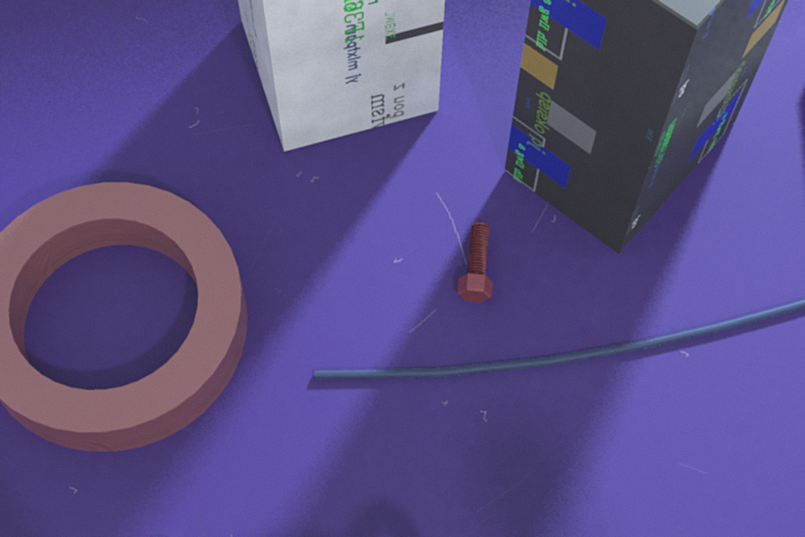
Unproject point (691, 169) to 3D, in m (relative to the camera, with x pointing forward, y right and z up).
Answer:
(0.578, 0.128, 0.044)

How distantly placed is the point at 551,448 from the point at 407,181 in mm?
136

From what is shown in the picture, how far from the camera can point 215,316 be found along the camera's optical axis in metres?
0.524

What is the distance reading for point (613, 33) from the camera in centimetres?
45.2

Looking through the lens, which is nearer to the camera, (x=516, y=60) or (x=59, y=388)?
(x=59, y=388)

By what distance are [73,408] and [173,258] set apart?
0.085 meters

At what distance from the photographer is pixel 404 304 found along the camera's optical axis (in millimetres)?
554

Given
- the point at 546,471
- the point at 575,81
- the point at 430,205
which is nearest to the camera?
the point at 575,81

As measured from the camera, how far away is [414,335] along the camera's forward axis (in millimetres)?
548

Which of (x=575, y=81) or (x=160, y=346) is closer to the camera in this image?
(x=575, y=81)

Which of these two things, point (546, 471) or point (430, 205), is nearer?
point (546, 471)

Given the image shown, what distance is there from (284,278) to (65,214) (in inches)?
3.73

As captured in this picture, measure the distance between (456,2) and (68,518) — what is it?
296 millimetres

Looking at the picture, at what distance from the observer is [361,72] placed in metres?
0.550

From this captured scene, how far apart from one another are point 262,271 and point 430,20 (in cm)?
12.8

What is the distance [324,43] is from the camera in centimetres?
52.3

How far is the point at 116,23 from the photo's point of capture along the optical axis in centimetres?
61.6

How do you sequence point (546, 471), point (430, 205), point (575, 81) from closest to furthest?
point (575, 81)
point (546, 471)
point (430, 205)

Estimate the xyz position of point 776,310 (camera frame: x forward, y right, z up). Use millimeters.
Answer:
(550, 157, -18)

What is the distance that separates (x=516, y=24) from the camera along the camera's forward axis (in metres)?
0.618

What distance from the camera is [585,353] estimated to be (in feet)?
1.774

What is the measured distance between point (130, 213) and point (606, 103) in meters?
0.202

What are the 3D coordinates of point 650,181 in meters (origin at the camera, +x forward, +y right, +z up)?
(0.518, 0.098, 0.034)
